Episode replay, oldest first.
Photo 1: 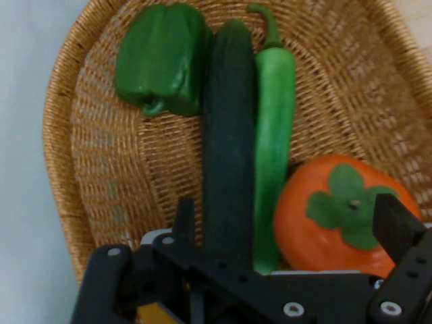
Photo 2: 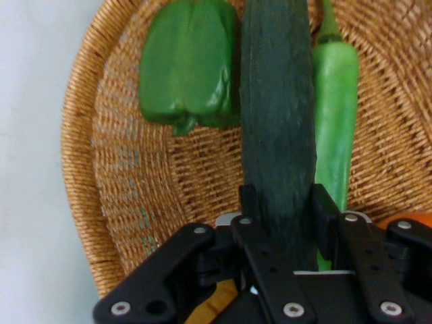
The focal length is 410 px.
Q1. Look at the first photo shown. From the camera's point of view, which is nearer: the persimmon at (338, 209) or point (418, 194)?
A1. The persimmon at (338, 209)

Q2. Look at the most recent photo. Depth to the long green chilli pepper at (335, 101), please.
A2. About 10 inches

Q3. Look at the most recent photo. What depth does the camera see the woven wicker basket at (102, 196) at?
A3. About 11 inches

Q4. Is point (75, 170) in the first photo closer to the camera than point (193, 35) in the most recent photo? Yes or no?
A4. No

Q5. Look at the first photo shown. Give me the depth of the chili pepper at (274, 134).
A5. About 12 inches

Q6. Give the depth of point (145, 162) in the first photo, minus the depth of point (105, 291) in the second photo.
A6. 4 inches

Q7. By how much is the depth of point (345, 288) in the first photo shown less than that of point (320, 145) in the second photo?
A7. 5 inches

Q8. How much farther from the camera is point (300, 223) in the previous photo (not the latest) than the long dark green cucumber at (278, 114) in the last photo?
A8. 2 inches

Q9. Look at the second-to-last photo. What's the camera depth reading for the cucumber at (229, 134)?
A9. About 11 inches

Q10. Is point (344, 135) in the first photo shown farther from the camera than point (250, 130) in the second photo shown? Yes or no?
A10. Yes

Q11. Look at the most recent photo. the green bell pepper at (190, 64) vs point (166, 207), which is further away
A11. Point (166, 207)

